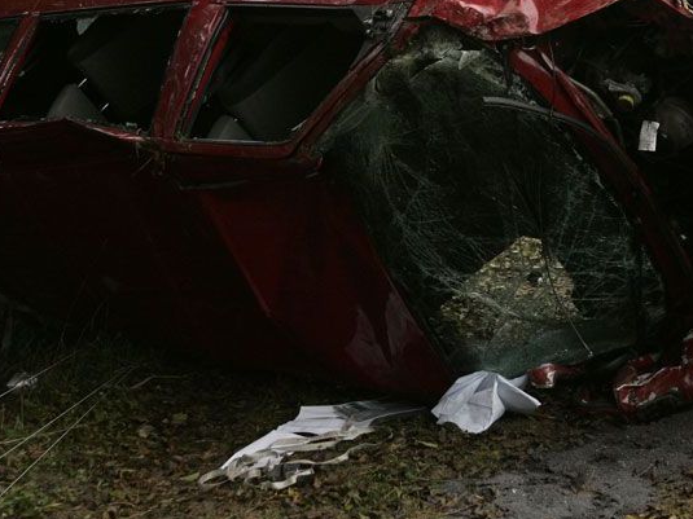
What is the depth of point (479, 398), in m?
4.125
